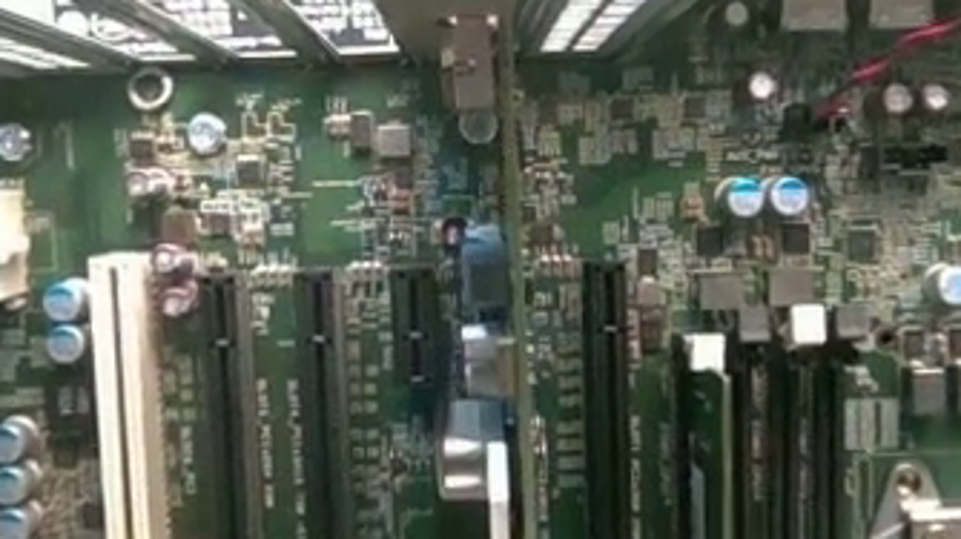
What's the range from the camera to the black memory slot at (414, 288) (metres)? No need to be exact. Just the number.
0.24
